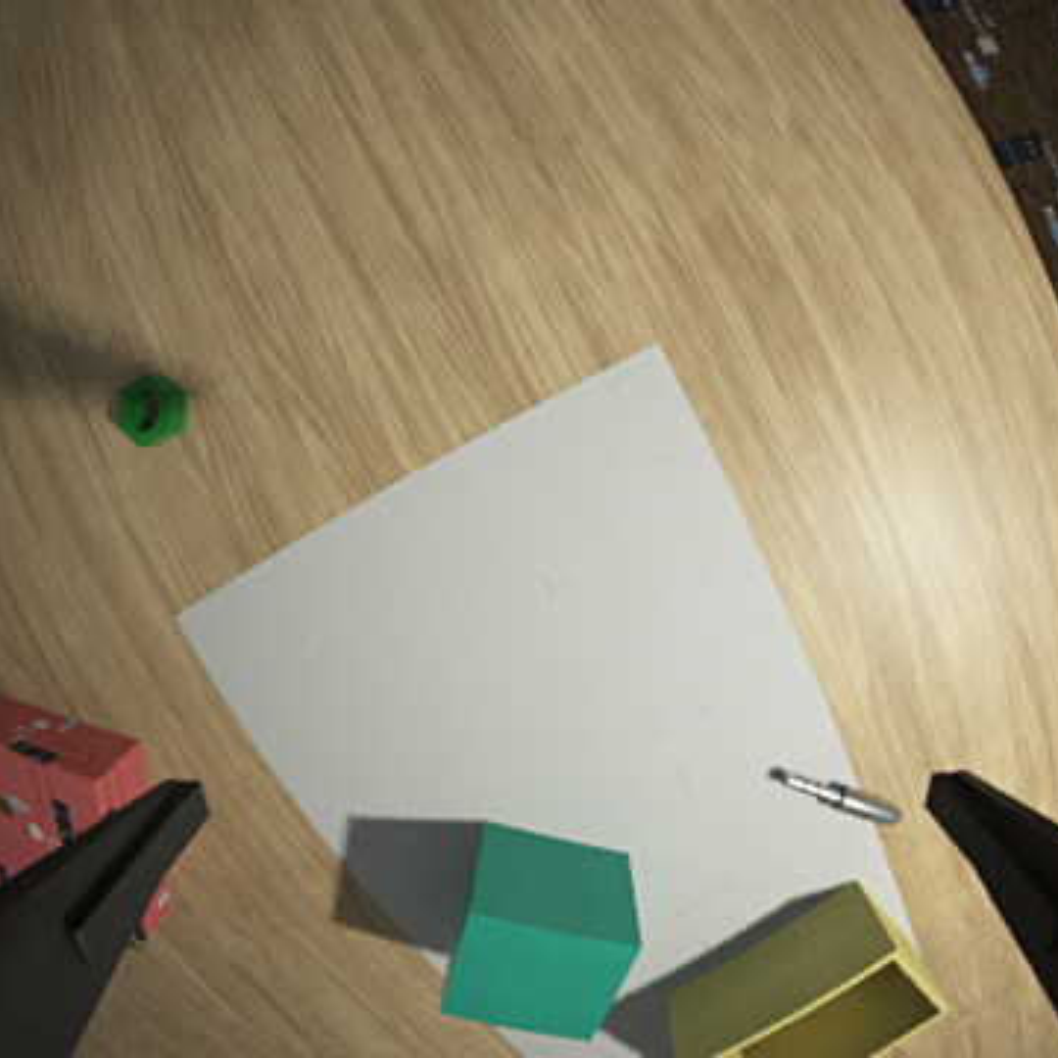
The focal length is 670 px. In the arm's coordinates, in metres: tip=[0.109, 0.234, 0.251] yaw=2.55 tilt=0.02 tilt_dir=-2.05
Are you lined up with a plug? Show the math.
Plug: pixel (847, 800)
Going straight down, the gripper lands at: (564, 539)
Error right in the picture: about 0.120 m
Error up in the picture: about -0.114 m
Picture right, in the arm's axes = (cos(yaw), sin(yaw)) = (cos(2.55), sin(2.55)) = (-0.830, 0.558)
Picture up, in the arm's axes = (-sin(yaw), cos(yaw)) = (-0.558, -0.830)
Move = error right * picture right + error up * picture up = 0.120 * (-0.830, 0.558) + (-0.114) * (-0.558, -0.830) = (-0.036, 0.162) m
Target = tip + move = (0.109, 0.234) + (-0.036, 0.162) = (0.073, 0.396) m
Distance to move = sqrt((-0.036)^2 + 0.162^2) = 0.166 m
Lined up (within 0.02 m)? 0.166 >= 0.02, so no
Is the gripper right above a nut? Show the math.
Nut: pixel (136, 409)
Going straight down, the gripper lands at: (564, 539)
Error right in the picture: about -0.171 m
Error up in the picture: about 0.055 m
Picture right, in the arm's axes = (cos(yaw), sin(yaw)) = (cos(2.55), sin(2.55)) = (-0.830, 0.558)
Picture up, in the arm's axes = (-sin(yaw), cos(yaw)) = (-0.558, -0.830)
Move = error right * picture right + error up * picture up = -0.171 * (-0.830, 0.558) + 0.055 * (-0.558, -0.830) = (0.111, -0.141) m
Target = tip + move = (0.109, 0.234) + (0.111, -0.141) = (0.220, 0.093) m
Distance to move = sqrt(0.111^2 + (-0.141)^2) = 0.179 m
Lined up (within 0.02 m)? 0.179 >= 0.02, so no
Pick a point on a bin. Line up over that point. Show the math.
Bin: pixel (803, 980)
Going straight down, the gripper lands at: (564, 539)
Error right in the picture: about 0.104 m
Error up in the picture: about -0.198 m
Picture right, in the arm's axes = (cos(yaw), sin(yaw)) = (cos(2.55), sin(2.55)) = (-0.830, 0.558)
Picture up, in the arm's axes = (-sin(yaw), cos(yaw)) = (-0.558, -0.830)
Move = error right * picture right + error up * picture up = 0.104 * (-0.830, 0.558) + (-0.198) * (-0.558, -0.830) = (0.024, 0.222) m
Target = tip + move = (0.109, 0.234) + (0.024, 0.222) = (0.133, 0.456) m
Distance to move = sqrt(0.024^2 + 0.222^2) = 0.223 m
Lined up before the move (within 0.02 m)? 0.223 >= 0.02, so no
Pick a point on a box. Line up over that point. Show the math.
Box: pixel (27, 783)
Going straight down, the gripper lands at: (564, 539)
Error right in the picture: about -0.247 m
Error up in the picture: about -0.104 m
Picture right, in the arm's axes = (cos(yaw), sin(yaw)) = (cos(2.55), sin(2.55)) = (-0.830, 0.558)
Picture up, in the arm's axes = (-sin(yaw), cos(yaw)) = (-0.558, -0.830)
Move = error right * picture right + error up * picture up = -0.247 * (-0.830, 0.558) + (-0.104) * (-0.558, -0.830) = (0.263, -0.052) m
Target = tip + move = (0.109, 0.234) + (0.263, -0.052) = (0.372, 0.182) m
Distance to move = sqrt(0.263^2 + (-0.052)^2) = 0.268 m
Lined up before the move (within 0.02 m)? 0.268 >= 0.02, so no
